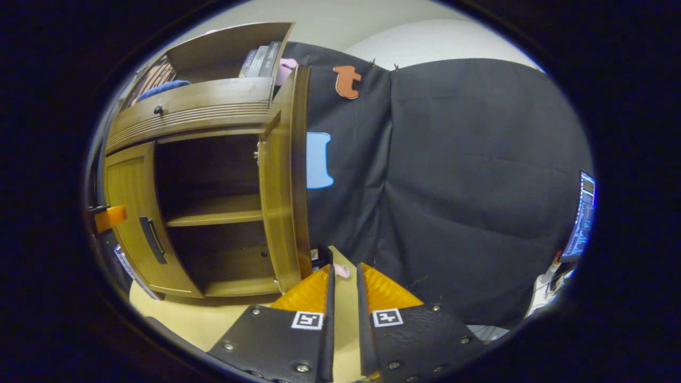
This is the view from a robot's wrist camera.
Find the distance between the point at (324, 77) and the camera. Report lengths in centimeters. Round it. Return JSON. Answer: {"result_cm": 75}
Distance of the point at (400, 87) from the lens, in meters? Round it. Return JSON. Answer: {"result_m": 0.82}
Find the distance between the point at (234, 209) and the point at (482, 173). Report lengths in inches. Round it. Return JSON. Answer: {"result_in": 35}
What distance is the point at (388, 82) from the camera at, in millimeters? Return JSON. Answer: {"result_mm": 888}
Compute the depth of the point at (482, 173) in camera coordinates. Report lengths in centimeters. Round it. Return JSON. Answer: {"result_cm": 51}
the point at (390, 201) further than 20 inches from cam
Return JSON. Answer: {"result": true}
